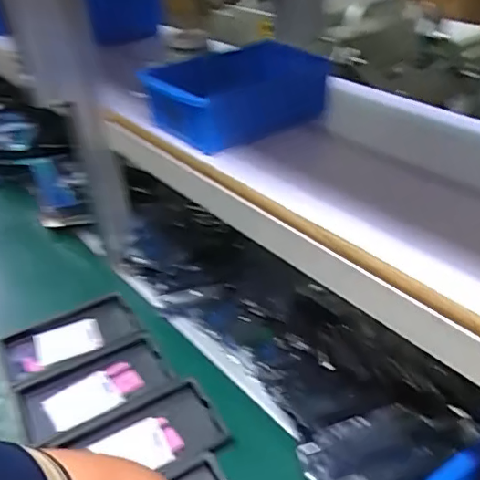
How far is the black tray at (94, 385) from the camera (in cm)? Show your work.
Edges: (23, 424), (159, 356)
Real size ≈ 16.9 cm
Size in the image = sqrt((159 - 23)^2 + (424 - 356)^2) = 152 px
Focal length ≈ 530 px
Distance = focal length * real size / size in the image = 530 * 16.9 / 152 = 58.9 cm
